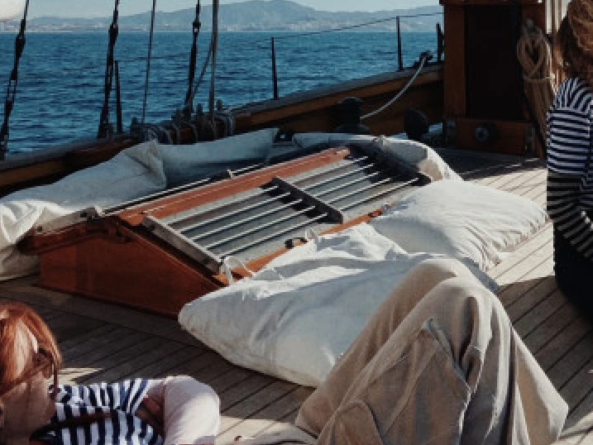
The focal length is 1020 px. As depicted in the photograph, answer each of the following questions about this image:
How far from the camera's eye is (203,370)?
2829 millimetres

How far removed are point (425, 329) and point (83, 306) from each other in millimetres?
2132

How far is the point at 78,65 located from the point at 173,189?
57301mm

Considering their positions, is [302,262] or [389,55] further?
[389,55]

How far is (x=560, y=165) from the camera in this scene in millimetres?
2729

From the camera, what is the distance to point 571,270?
2913 millimetres

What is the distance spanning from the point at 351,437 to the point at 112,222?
190cm

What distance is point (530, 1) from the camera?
5468 mm

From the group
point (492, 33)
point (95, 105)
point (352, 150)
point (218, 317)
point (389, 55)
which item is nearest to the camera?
point (218, 317)

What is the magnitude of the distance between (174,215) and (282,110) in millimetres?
2311

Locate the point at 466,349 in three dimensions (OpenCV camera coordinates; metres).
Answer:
(0.24, 0.18, 1.46)

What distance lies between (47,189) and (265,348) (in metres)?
1.31

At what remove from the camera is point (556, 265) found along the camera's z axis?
10.1 ft

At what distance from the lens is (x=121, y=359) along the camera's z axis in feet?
9.61

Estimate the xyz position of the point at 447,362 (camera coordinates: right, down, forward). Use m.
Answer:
(0.21, 0.20, 1.44)

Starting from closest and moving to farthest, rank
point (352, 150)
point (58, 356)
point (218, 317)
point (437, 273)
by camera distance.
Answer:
point (58, 356), point (437, 273), point (218, 317), point (352, 150)

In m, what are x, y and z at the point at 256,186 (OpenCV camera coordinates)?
(-0.15, -0.13, 3.77)

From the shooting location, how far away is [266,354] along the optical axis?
107 inches

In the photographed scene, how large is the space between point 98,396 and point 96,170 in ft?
7.30

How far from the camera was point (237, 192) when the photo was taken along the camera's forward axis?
367 centimetres

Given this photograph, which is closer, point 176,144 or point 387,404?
point 387,404

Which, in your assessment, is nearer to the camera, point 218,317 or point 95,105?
point 218,317

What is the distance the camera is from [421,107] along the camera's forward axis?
675 centimetres
